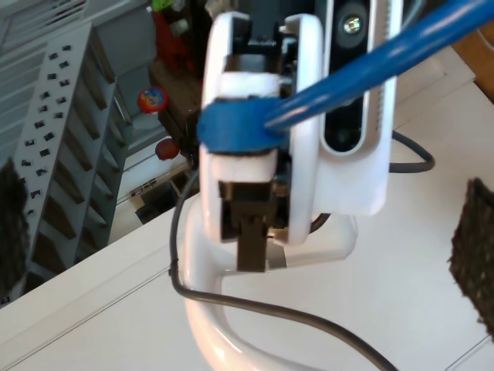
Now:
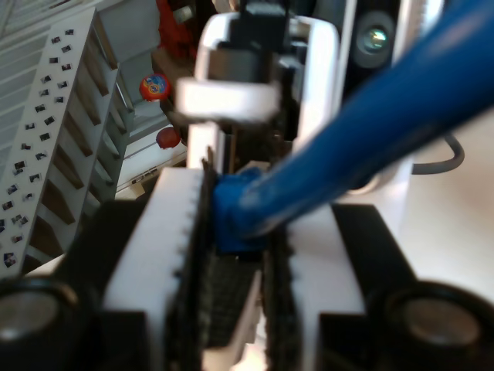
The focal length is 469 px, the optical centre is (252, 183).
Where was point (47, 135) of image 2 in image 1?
[47, 151]
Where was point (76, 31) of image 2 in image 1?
[73, 47]
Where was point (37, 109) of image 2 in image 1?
[36, 125]
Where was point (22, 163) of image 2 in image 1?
[23, 180]
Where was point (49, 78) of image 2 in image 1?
[47, 94]
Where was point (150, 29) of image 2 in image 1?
[146, 43]
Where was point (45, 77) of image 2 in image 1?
[43, 93]
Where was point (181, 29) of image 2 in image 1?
[177, 42]
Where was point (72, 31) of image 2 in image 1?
[69, 47]
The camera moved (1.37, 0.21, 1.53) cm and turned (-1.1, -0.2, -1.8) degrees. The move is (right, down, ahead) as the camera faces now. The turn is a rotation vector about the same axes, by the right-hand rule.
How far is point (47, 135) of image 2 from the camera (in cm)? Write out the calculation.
Same point in image 1: (47, 151)
Lens distortion: small
Corrected for the turn = (47, 151) rotated by (1.1, 0.2, 1.8) degrees = (50, 136)
Disparity in x = 50 - 47 = 3 px, too small to triangulate
Depth ≈ 348.9 cm
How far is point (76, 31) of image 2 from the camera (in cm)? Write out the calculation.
Same point in image 1: (73, 47)
Lens distortion: small
Corrected for the turn = (73, 47) rotated by (1.1, 0.2, 1.8) degrees = (78, 32)
Disparity in x = 78 - 76 = 2 px, too small to triangulate
Depth ≈ 359.8 cm
